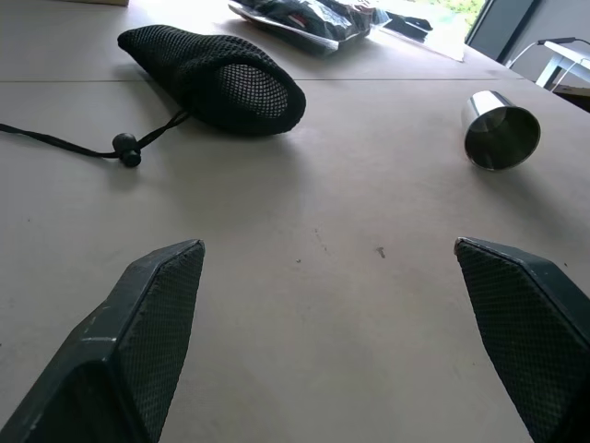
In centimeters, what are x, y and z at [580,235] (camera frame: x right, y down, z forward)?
(21.2, 0.8, 26.6)

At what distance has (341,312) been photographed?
159mm

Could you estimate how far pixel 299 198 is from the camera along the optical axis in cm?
21.4

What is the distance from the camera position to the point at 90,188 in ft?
0.570

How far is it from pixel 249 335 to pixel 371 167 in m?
0.164

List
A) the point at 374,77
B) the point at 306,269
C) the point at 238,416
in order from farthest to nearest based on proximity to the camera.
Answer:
the point at 374,77 > the point at 306,269 > the point at 238,416

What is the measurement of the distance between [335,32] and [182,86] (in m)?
0.261

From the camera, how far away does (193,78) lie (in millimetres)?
226

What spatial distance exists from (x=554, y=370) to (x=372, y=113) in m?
0.301

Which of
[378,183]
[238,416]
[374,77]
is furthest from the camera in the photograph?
[374,77]

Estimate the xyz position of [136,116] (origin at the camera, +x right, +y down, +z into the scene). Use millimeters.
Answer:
(-103, -70, 234)

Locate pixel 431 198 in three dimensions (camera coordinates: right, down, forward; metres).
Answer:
(0.094, -0.018, 0.250)

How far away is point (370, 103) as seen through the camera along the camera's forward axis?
35.1 centimetres

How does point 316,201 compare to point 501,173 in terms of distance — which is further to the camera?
point 501,173

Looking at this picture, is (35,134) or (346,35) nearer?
(35,134)

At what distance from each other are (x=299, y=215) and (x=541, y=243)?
172 millimetres

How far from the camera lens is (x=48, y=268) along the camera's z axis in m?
0.138

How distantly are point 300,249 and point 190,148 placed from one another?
9.6cm

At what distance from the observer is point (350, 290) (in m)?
0.170

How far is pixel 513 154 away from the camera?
0.316m

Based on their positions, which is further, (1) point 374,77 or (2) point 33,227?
(1) point 374,77

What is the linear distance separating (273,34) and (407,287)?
1.251ft

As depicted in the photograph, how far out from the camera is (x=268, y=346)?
0.454 feet
